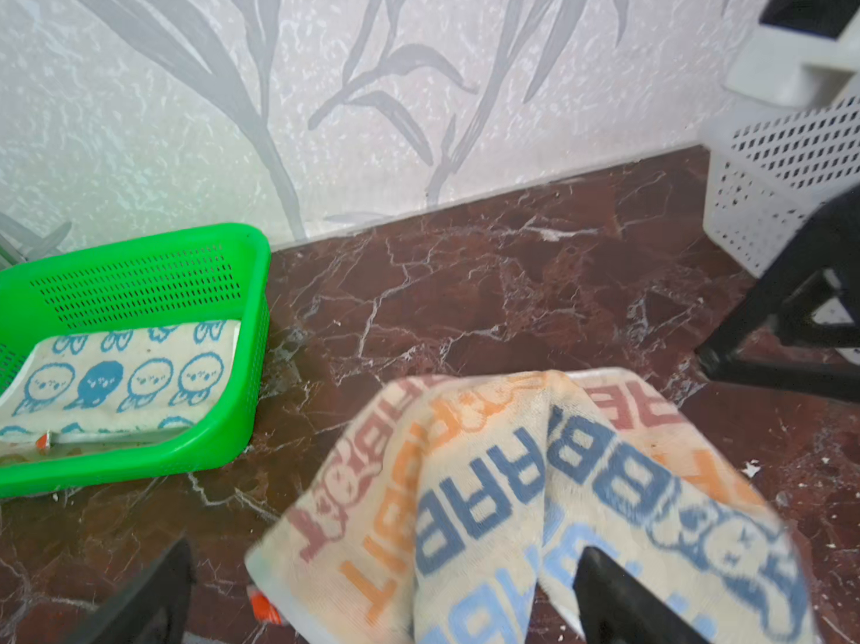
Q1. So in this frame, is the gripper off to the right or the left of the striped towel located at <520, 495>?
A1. left

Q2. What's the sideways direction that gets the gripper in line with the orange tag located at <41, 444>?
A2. left

